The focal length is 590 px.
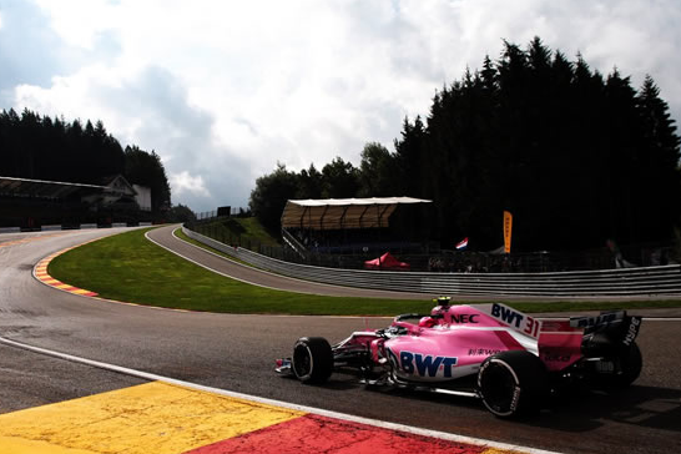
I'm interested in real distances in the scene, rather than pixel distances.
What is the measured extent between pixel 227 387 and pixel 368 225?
56.9 metres

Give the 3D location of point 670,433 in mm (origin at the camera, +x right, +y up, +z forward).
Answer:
(2903, -1818, 5148)

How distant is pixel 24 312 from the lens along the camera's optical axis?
744 inches

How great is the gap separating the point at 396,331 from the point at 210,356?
3.94 metres

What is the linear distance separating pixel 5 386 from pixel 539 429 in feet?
23.9

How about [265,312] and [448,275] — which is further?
[448,275]

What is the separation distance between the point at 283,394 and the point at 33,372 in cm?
450

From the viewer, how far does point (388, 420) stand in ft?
20.1

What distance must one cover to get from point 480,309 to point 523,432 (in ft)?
5.87

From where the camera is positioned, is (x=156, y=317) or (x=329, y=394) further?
(x=156, y=317)

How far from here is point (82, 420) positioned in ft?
21.6

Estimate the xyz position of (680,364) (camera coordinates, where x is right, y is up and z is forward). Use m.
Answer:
(4.52, -1.83, 7.79)

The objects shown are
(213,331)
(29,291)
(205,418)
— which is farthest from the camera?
(29,291)

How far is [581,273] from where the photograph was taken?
2340 centimetres

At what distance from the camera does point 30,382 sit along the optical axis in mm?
8665

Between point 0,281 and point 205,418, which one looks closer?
point 205,418

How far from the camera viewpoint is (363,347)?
8490 mm

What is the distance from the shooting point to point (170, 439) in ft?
19.0

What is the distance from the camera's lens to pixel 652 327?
11217 mm

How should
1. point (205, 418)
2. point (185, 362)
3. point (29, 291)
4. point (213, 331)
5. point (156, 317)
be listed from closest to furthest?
point (205, 418) → point (185, 362) → point (213, 331) → point (156, 317) → point (29, 291)

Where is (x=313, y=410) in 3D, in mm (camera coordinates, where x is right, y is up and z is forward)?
(-302, -2071, 6627)

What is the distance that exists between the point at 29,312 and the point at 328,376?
14.6 m

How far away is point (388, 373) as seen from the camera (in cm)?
774
